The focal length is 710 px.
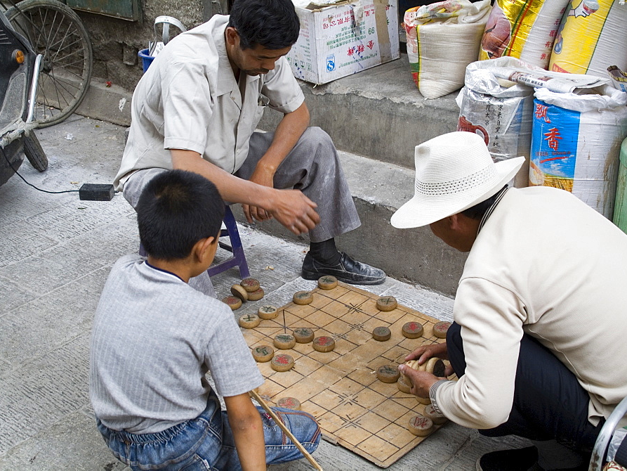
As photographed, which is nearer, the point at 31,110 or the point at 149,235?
the point at 149,235

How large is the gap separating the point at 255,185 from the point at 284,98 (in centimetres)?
64

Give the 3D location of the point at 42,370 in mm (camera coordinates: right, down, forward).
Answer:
(-1046, 521, 2747)

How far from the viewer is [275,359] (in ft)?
8.93

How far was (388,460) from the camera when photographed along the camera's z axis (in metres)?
2.25

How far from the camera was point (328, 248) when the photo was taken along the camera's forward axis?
131 inches

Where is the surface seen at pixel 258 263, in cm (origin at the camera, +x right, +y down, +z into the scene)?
(-27, 14, 357)

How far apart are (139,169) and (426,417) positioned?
58.1 inches

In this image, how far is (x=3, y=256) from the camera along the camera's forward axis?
11.8ft

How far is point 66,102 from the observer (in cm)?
571

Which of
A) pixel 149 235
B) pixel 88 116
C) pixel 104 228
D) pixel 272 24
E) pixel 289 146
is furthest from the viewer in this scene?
pixel 88 116

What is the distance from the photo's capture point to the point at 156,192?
5.93 ft

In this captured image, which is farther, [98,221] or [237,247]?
[98,221]

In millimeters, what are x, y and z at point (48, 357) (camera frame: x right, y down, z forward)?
(-1050, 483, 2824)

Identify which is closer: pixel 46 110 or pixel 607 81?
pixel 607 81

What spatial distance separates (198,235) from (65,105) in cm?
441

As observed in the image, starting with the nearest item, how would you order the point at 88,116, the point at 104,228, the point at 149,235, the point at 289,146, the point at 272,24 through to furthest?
the point at 149,235 < the point at 272,24 < the point at 289,146 < the point at 104,228 < the point at 88,116

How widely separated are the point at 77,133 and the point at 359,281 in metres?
2.84

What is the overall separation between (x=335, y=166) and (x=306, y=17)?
1.10 metres

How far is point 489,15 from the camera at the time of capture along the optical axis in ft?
11.7

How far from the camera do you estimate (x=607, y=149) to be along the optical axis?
2872 millimetres

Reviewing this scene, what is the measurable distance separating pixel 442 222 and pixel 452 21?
208 cm

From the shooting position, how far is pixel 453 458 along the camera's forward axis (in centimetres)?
228
